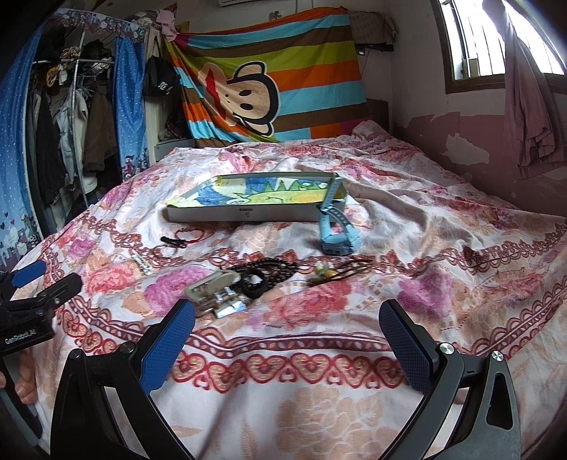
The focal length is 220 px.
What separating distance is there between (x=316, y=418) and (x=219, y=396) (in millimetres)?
66

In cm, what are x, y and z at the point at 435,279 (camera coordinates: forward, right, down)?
(19.8, 16.8, 4.6)

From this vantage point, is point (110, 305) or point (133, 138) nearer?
point (110, 305)

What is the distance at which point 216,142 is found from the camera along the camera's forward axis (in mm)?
1345

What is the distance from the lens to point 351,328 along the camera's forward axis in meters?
0.164

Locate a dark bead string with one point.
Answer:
(273, 270)

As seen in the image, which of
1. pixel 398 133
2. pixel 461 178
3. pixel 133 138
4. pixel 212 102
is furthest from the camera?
pixel 398 133

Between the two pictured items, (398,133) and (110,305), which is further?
(398,133)

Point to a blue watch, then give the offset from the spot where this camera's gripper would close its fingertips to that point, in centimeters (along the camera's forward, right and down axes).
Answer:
[335,235], offset (18.6, 7.3, -4.1)

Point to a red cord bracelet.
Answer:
(188,235)

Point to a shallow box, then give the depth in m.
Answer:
(248, 214), 0.367 m

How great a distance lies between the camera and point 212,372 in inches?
5.17

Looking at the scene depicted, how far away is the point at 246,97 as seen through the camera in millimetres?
1465

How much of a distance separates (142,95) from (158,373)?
1.660 meters

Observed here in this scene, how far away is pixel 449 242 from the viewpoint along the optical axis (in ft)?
0.904

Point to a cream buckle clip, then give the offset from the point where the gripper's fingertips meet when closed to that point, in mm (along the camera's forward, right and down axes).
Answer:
(214, 293), offset (72, -70, 17)

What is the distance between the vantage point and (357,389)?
0.118m

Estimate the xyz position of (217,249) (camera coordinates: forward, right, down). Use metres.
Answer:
(0.307, -0.098, 0.015)

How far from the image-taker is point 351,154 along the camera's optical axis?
1.188m

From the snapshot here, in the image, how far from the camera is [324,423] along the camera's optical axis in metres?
0.098

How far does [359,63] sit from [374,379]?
2.139m

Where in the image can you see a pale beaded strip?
(142, 265)

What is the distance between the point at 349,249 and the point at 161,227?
346 millimetres
